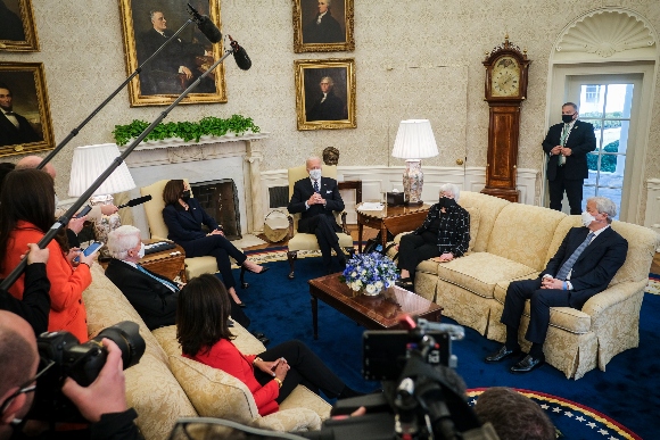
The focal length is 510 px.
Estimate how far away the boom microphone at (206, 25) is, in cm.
286.7
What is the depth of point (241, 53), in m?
3.115
